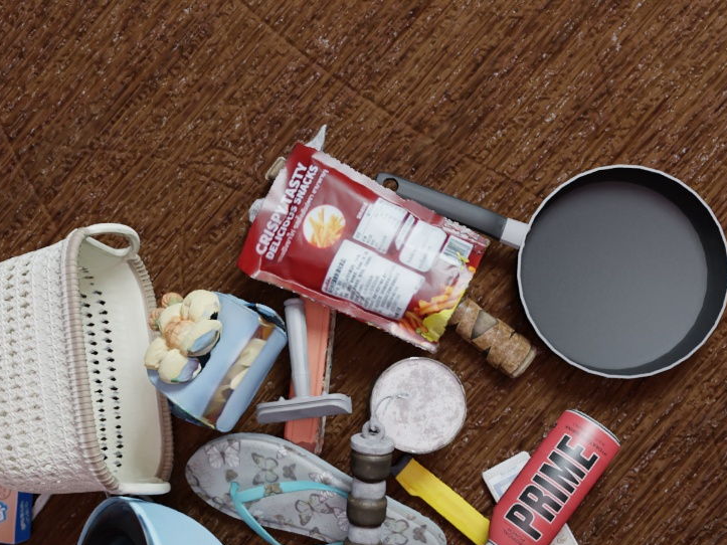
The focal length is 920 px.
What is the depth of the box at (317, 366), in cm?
90.9
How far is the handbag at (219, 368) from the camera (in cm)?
83.6
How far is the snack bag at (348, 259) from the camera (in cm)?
85.7
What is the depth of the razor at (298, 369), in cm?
87.9
